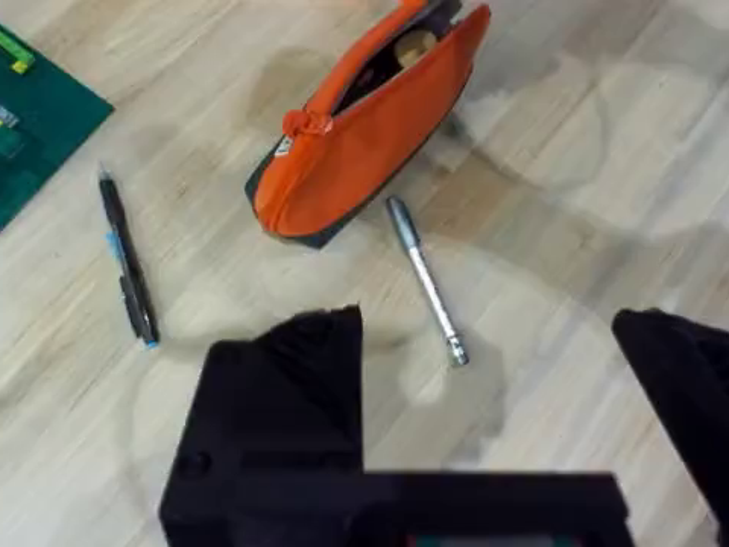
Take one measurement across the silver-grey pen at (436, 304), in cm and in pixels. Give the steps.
Physical span ≈ 14.1 cm
Edges: (392, 196), (461, 365)
Span in the image = √((461 − 392)² + (365 − 196)²) = 183 px
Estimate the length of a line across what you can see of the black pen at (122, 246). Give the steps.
Physical span ≈ 14.2 cm
Edges: (102, 168), (149, 347)
Span in the image = √((149 − 102)² + (347 − 168)²) = 185 px
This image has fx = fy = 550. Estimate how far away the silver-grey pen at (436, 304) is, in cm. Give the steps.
Distance = focal length × physical span ÷ span in the image = 550 × 14.1 ÷ 183 = 42.4 cm
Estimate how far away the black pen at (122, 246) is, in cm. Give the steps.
Distance = focal length × physical span ÷ span in the image = 550 × 14.2 ÷ 185 = 42.2 cm
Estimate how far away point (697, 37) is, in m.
0.509
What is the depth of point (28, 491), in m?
0.375
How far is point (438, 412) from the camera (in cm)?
41.9
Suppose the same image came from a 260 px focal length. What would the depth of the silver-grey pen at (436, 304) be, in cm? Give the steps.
Distance = focal length × physical span ÷ span in the image = 260 × 14.1 ÷ 183 = 20.0 cm
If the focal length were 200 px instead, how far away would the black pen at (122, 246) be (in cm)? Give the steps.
Distance = focal length × physical span ÷ span in the image = 200 × 14.2 ÷ 185 = 15.4 cm
